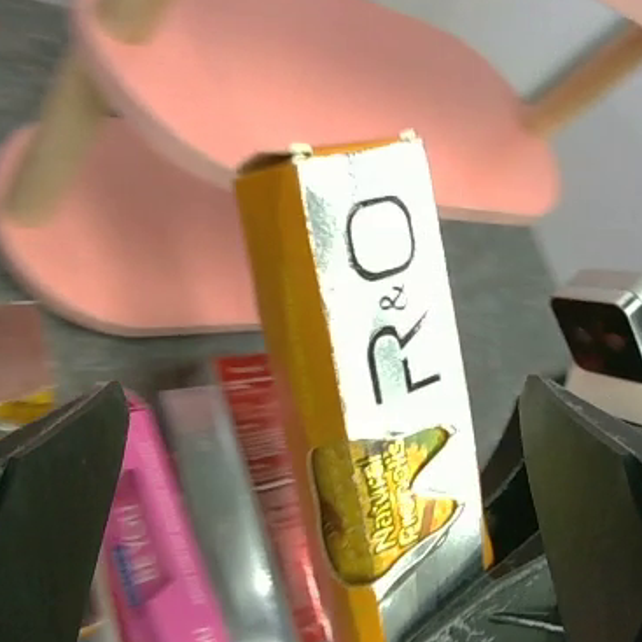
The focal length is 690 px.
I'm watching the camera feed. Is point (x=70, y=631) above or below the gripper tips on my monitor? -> below
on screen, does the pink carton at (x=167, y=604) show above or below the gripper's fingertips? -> below
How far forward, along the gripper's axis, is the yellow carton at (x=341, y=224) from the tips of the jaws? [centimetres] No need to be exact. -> 6 centimetres
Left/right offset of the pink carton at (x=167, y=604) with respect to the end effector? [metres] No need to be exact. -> left 0.08 metres
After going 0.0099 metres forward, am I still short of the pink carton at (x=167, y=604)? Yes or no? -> yes
